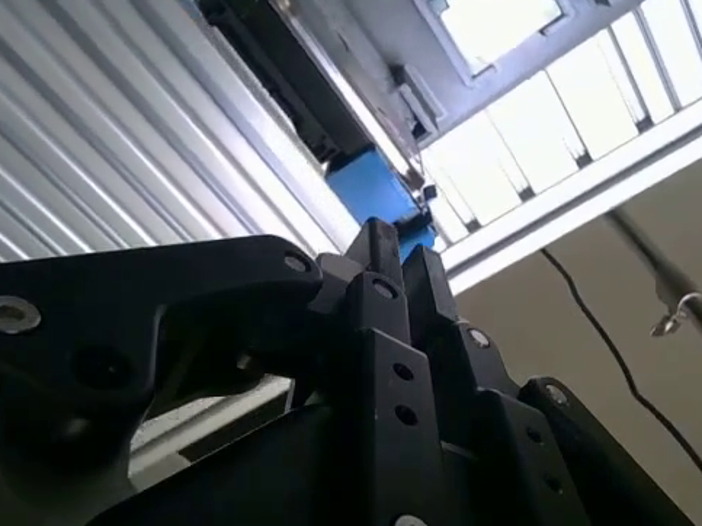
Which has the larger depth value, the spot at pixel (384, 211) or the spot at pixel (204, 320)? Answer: spot at pixel (384, 211)
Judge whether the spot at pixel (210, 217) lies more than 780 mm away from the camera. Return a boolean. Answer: False
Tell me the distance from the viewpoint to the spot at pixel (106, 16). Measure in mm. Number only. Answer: 318
